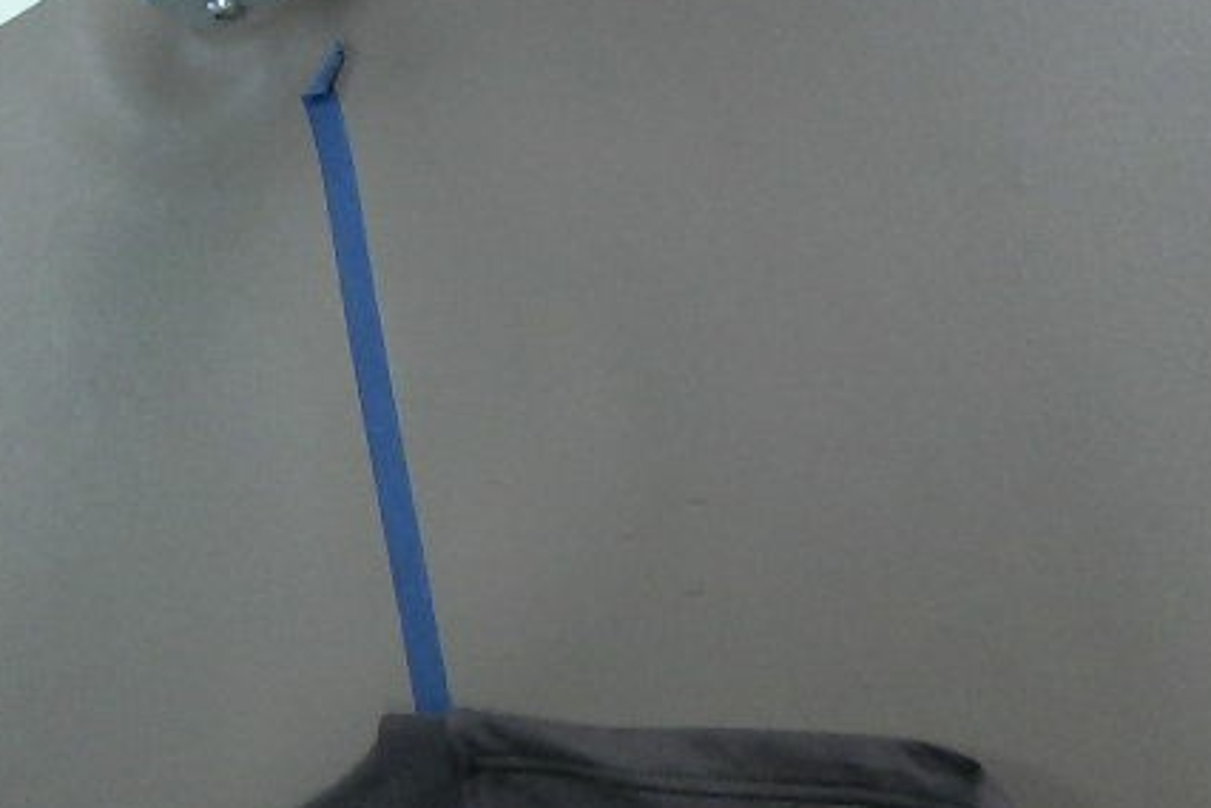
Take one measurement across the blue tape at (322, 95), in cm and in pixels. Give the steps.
Physical size ≈ 17.5 cm
Edge pixels: (321, 63), (428, 712)
Size in the image = √((428 - 321)² + (712 - 63)²) = 658 px
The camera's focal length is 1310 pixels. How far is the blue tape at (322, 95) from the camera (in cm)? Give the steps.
Depth = focal length · physical size / size in the image = 1310 · 17.5 / 658 = 34.8 cm
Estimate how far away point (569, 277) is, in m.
0.330
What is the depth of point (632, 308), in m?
0.324
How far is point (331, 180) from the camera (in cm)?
35.4
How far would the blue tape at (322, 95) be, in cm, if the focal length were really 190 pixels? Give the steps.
Depth = focal length · physical size / size in the image = 190 · 17.5 / 658 = 5.1 cm
